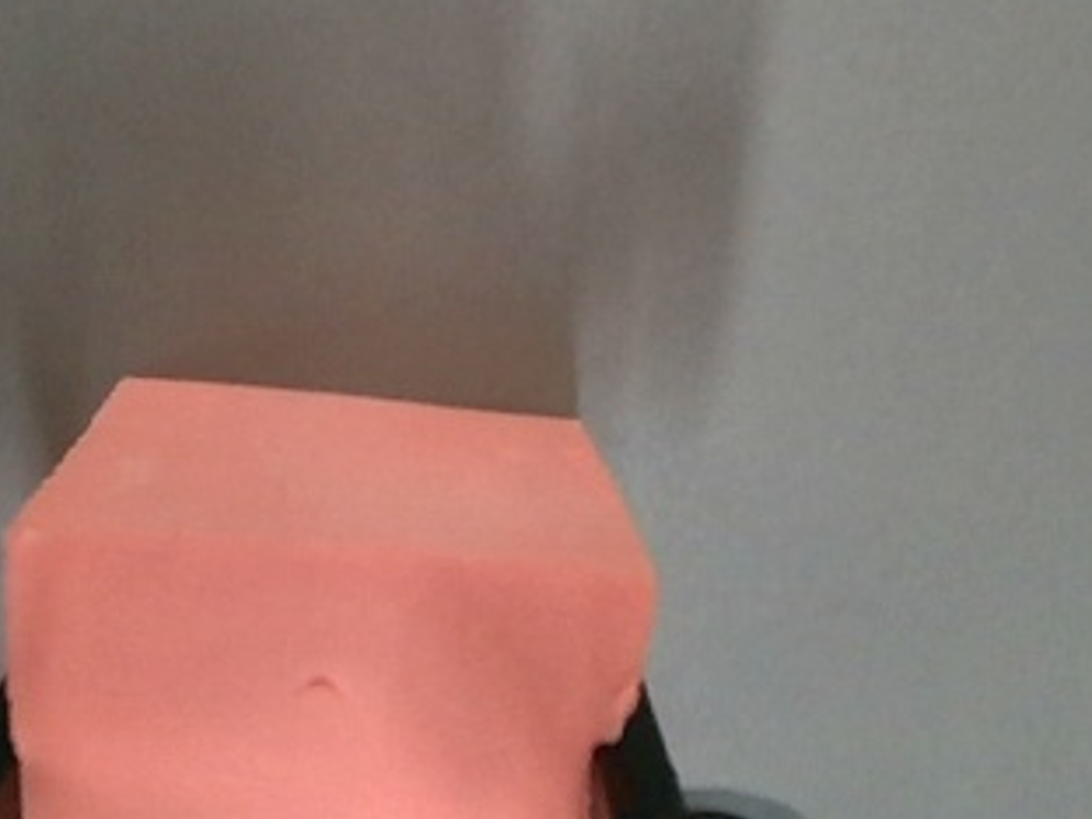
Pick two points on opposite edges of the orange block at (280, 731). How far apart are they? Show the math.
Physical span ~ 5.7 cm
Opposite edges: (16, 728), (611, 736)
Apparent span = sqrt((611 - 16)**2 + (736 - 728)**2) = 595 px
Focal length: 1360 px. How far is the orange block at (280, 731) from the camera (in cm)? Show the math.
Distance = focal length * physical span / apparent span = 1360 * 5.7 / 595 = 13.0 cm
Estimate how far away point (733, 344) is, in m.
0.181
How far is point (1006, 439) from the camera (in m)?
0.186
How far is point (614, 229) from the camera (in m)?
0.177
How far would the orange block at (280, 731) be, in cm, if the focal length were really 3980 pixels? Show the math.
Distance = focal length * physical span / apparent span = 3980 * 5.7 / 595 = 38.1 cm
